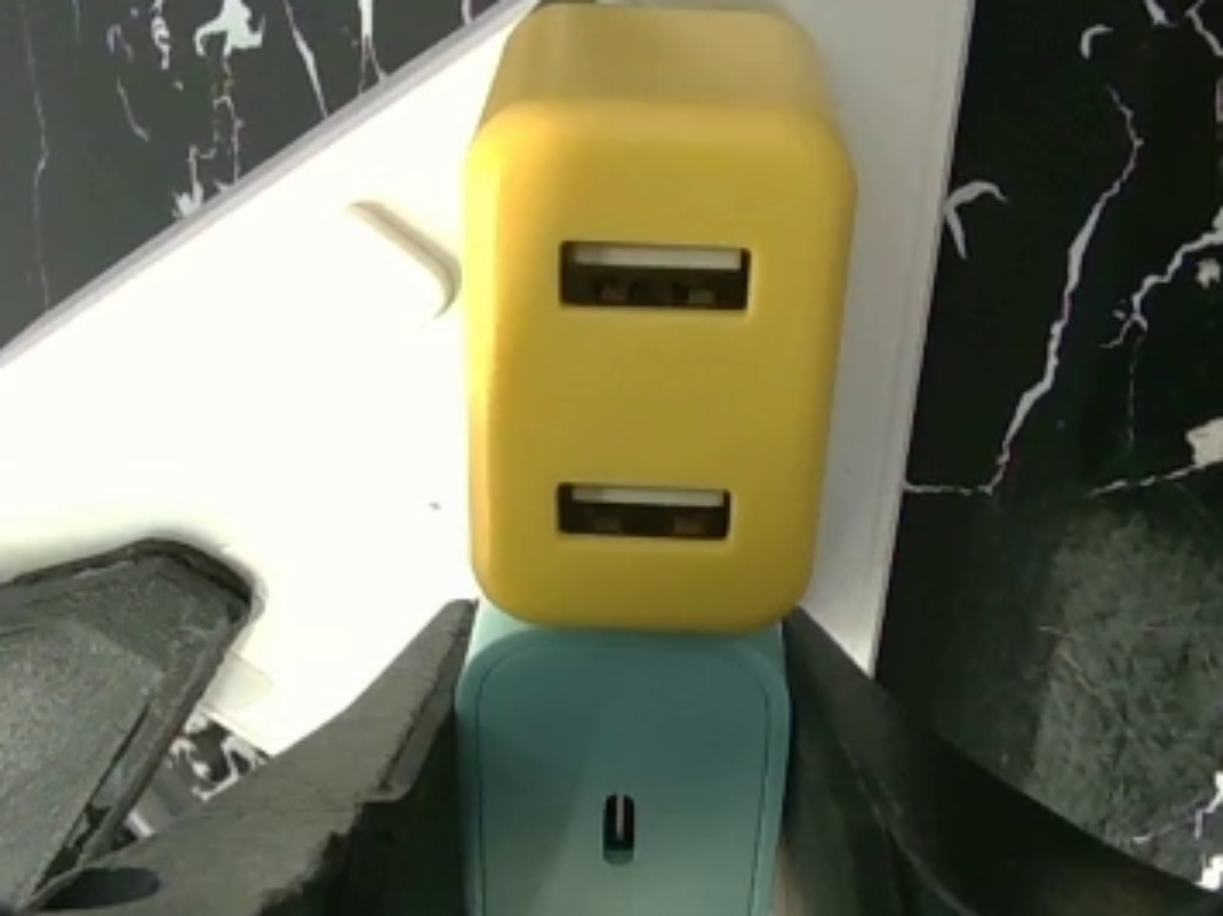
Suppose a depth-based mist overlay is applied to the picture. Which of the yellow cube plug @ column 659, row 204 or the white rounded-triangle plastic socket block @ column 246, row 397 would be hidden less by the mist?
the yellow cube plug

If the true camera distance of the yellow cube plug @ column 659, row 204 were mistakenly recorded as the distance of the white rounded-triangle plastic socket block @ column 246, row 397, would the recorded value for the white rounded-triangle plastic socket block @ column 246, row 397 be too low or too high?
too low

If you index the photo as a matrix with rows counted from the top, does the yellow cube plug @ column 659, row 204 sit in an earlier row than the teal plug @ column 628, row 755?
yes

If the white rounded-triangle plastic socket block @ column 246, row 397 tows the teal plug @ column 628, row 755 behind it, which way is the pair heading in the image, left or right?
left

